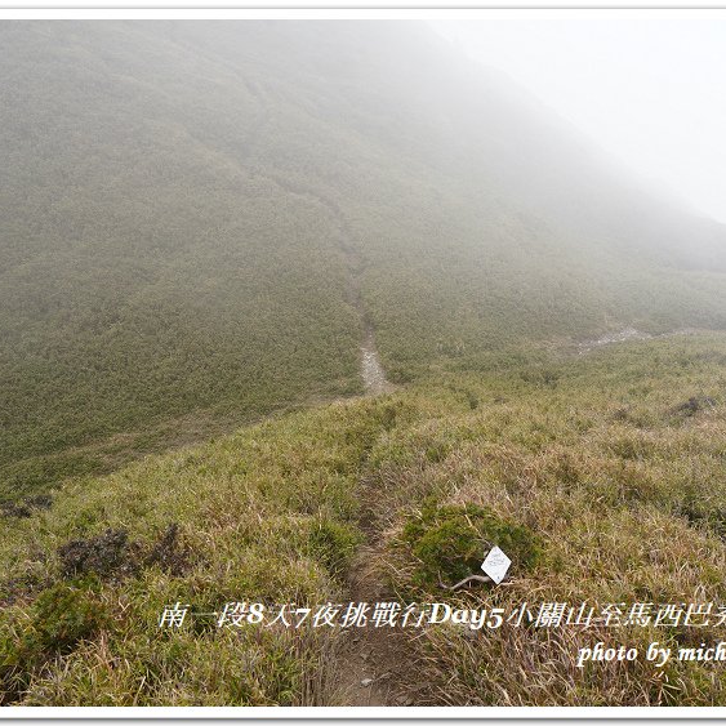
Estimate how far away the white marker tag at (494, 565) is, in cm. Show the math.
Edges: (486, 554), (507, 574)
Physical size ≈ 27.4 cm
Apparent size = √((507 − 486)² + (574 − 554)²) = 29 px
Focal length ≈ 410 px
Depth = focal length × physical size ÷ apparent size = 410 × 27.4 ÷ 29 = 387.4 cm
